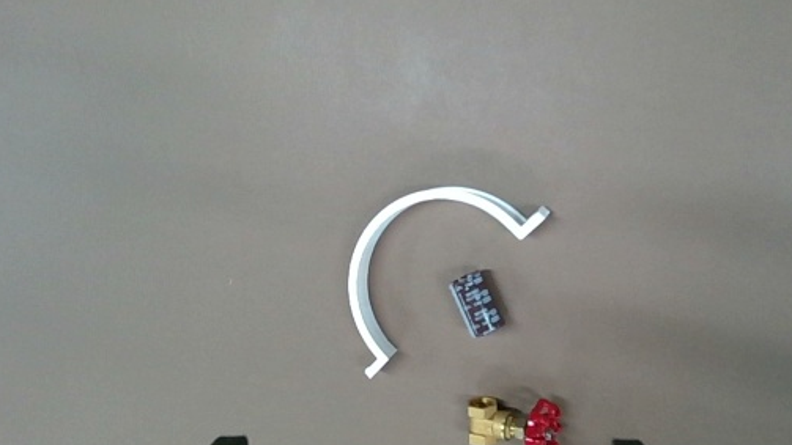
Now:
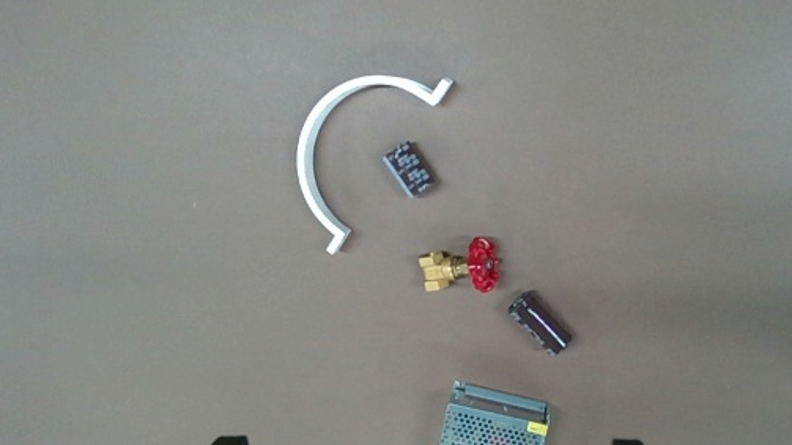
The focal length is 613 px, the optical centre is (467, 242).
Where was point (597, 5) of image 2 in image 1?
[746, 157]
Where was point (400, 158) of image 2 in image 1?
[470, 291]
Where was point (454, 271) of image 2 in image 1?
[506, 431]
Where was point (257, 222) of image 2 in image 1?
[294, 317]
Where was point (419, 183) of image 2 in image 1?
[486, 325]
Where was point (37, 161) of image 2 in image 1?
[73, 198]
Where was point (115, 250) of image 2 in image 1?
[137, 311]
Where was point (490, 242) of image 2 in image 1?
[555, 407]
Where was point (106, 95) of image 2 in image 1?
[157, 143]
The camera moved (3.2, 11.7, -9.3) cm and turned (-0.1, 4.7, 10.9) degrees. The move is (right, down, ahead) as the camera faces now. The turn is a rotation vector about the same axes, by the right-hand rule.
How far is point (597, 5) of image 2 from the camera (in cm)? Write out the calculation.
In image 1: (746, 157)
Lens distortion: small
Corrected for the turn = (746, 157) rotated by (0.1, -4.7, -10.9) degrees = (667, 114)
Parallax in y = 114 − 5 = 109 px
Pixels from centre = 114 − 242 = -128 px
Depth = (focal length × move down − pixels from centre × move ahead) ÷ parallax = (613 × 11.7 − (-128) × (-9.3)) ÷ 109 = (7172.1 − 1190.4) ÷ 109 = 5981.7 ÷ 109 = 54.9 cm
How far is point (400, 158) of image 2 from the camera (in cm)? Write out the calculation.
In image 1: (470, 291)
Lens distortion: small
Corrected for the turn = (470, 291) rotated by (0.1, -4.7, -10.9) degrees = (429, 293)
Parallax in y = 293 − 158 = 135 px
Pixels from centre = 293 − 242 = 51 px
Depth = (focal length × move down − pixels from centre × move ahead) ÷ parallax = (613 × 11.7 − 51 × (-9.3)) ÷ 135 = (7172.1 − (-474.3)) ÷ 135 = 7646.4 ÷ 135 = 56.6 cm
